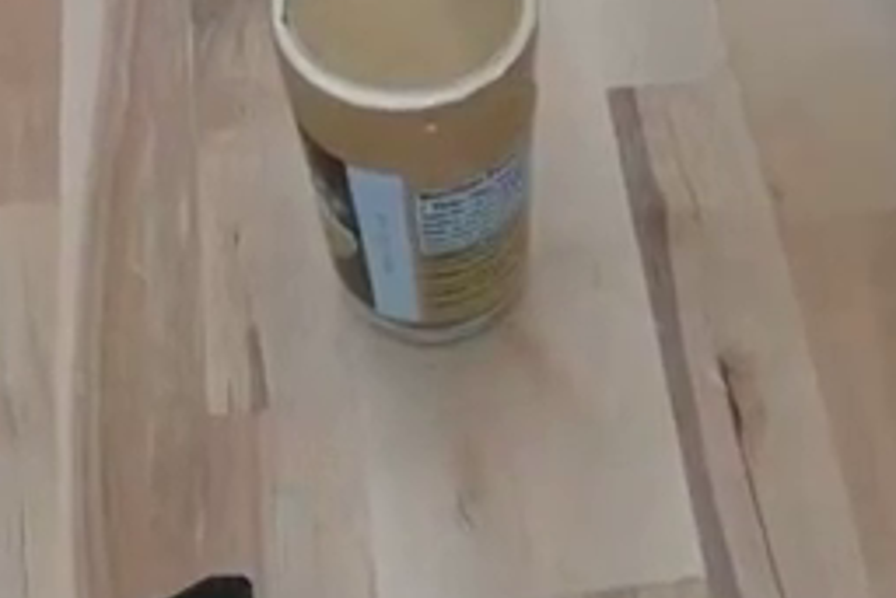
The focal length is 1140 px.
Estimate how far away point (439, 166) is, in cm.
25.6
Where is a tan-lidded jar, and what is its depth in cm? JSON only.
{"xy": [407, 120], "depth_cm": 24.1}
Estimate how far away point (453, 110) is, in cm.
24.1
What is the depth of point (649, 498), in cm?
32.1
